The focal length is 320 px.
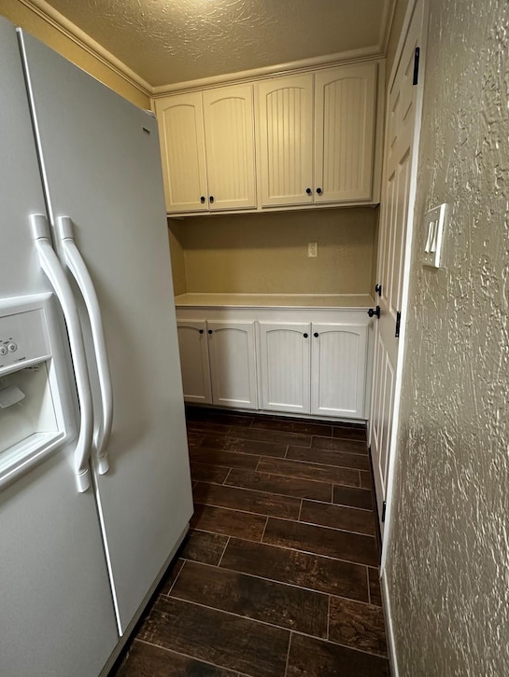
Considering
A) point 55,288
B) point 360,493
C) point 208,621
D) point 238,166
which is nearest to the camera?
point 55,288

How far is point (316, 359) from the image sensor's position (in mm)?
2317

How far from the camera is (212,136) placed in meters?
2.25

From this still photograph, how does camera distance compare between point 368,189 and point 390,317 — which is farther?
point 368,189

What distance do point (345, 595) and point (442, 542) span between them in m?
0.90

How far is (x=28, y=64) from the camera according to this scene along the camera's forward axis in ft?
2.27

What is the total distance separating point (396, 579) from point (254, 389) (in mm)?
1573

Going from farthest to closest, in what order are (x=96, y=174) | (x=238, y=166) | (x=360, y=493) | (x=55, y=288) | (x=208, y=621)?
(x=238, y=166)
(x=360, y=493)
(x=208, y=621)
(x=96, y=174)
(x=55, y=288)

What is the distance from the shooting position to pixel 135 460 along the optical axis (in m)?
1.13

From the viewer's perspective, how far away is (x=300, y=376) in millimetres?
2400

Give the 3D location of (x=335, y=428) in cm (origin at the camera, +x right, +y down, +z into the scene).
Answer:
(62, 67, 243)

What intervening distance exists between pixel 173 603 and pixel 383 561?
848 mm

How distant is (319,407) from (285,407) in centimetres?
27

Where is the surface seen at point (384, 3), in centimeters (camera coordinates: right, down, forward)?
(65, -168, 148)

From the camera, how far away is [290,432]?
7.87 feet

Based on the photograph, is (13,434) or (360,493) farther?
(360,493)

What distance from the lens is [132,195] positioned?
1.04 m

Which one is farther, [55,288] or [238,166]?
[238,166]

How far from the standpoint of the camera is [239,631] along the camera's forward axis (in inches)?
47.5

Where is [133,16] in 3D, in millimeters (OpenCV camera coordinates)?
(-626, -1672, 1550)

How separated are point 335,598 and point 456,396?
45.6 inches

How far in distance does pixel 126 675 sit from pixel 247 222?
266 centimetres

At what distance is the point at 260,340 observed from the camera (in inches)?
94.4
